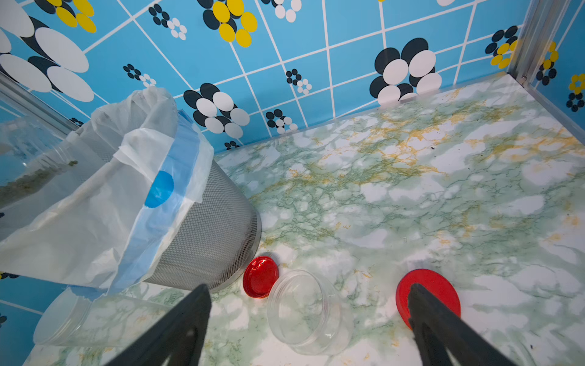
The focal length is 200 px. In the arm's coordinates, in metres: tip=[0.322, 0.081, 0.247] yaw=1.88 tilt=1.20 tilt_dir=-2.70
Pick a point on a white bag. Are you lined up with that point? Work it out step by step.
White bag: pixel (95, 206)
Where the gripper would land if lowered straight down: (364, 343)
Offset right in the image ≈ -0.197 m
Offset up in the image ≈ 0.078 m
Image right, in the arm's axes = (cos(yaw), sin(yaw)) = (cos(1.88), sin(1.88)) = (-0.304, 0.953)
Image up, in the arm's axes = (-sin(yaw), cos(yaw)) = (-0.953, -0.304)
Move = offset right × image right + offset up × image up = -0.197 × (-0.304, 0.953) + 0.078 × (-0.953, -0.304) = (-0.014, -0.211) m
Target = tip + move = (0.322, 0.081) + (-0.014, -0.211) = (0.308, -0.130) m
Distance to move = √((-0.014)² + (-0.211)²) = 0.211 m
Lined up (within 0.02 m)? 0.211 ≥ 0.02, so no
